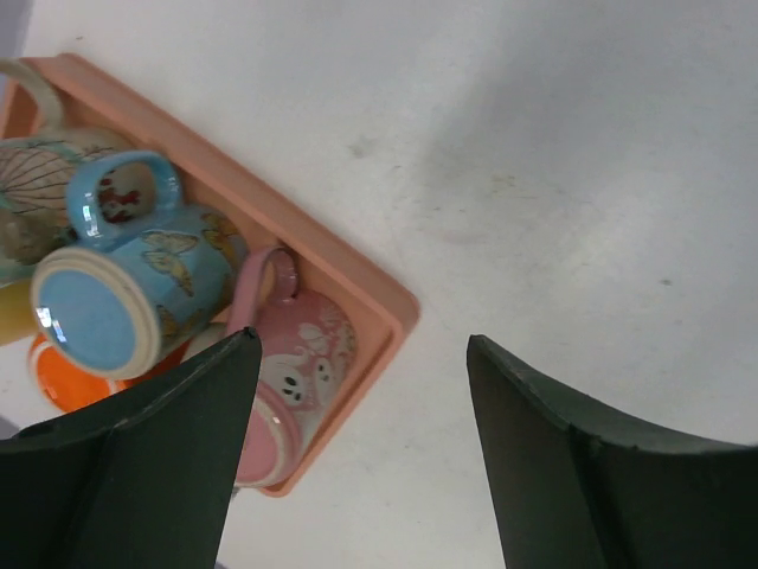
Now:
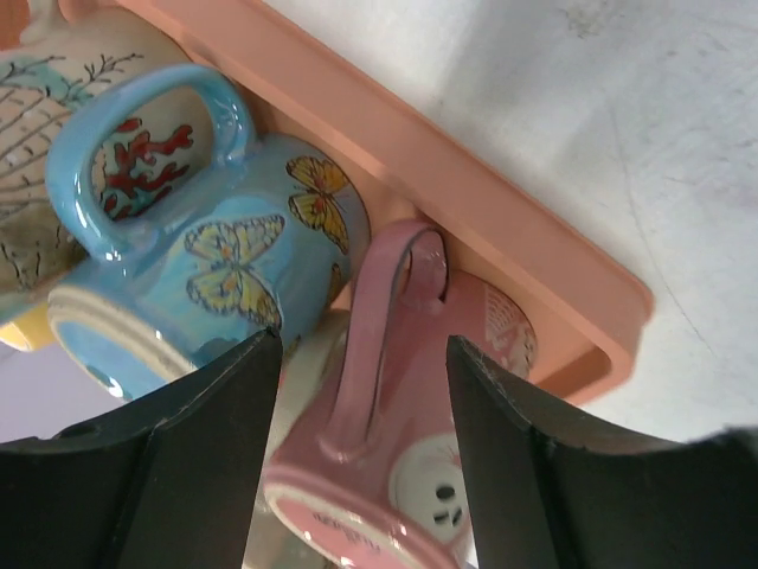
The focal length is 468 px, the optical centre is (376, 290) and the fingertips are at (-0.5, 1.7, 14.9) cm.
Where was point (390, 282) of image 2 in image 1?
[259, 268]
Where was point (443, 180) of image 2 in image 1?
[295, 226]
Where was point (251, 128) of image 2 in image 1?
[180, 194]
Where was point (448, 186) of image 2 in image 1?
[298, 229]
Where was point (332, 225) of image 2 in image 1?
[227, 251]
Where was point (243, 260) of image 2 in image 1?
[174, 251]
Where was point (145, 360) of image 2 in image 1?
[111, 286]
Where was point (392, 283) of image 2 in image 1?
[261, 270]
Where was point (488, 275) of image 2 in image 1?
[322, 288]
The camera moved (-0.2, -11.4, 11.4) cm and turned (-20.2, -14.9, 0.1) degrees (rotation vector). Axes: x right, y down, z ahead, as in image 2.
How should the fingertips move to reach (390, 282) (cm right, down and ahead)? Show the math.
In image 1: (259, 268)
Lens distortion: small
Without the rotation = (259, 268) rotated by (20.2, 14.9, -0.1) degrees = (380, 95)
Parallax in y = 95 - 282 = -187 px
Pixels from centre = 95 - 290 = -195 px
Depth = (focal length × move down - pixels from centre × move ahead) / parallax = (468 × (-11.4) - (-195) × 11.4) / (-187) = (-5335.2 - (-2223)) / (-187) = -3112.2 / (-187) = 16.6 cm
Right of the camera = (x - centre x) × depth / focal length = (390 - 376) × 16.6 / 468 = 0.5 cm
Down from the camera = (y - centre y) × depth / focal length = (282 - 290) × 16.6 / 468 = -0.3 cm
From the fingertips = (right, down, depth) - fingertips = (0.5, -0.3, 16.6) - (-0.5, 1.7, 14.9) = (1.0, -2.0, 1.7) cm
Between the fingers? no
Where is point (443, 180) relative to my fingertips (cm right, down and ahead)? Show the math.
In image 1: (295, 226)
Lens distortion: small
Without the rotation = (295, 226) rotated by (20.2, 14.9, -0.1) degrees = (416, 42)
Parallax in y = 42 - 180 = -138 px
Pixels from centre = 42 - 290 = -248 px
Depth = (focal length × move down - pixels from centre × move ahead) / parallax = (468 × (-11.4) - (-248) × 11.4) / (-138) = (-5335.2 - (-2827.2)) / (-138) = -2508 / (-138) = 18.2 cm
Right of the camera = (x - centre x) × depth / focal length = (443 - 376) × 18.2 / 468 = 2.6 cm
Down from the camera = (y - centre y) × depth / focal length = (180 - 290) × 18.2 / 468 = -4.3 cm
From the fingertips = (right, down, depth) - fingertips = (2.6, -4.3, 18.2) - (-0.5, 1.7, 14.9) = (3.1, -6.0, 3.3) cm
Between the fingers? no
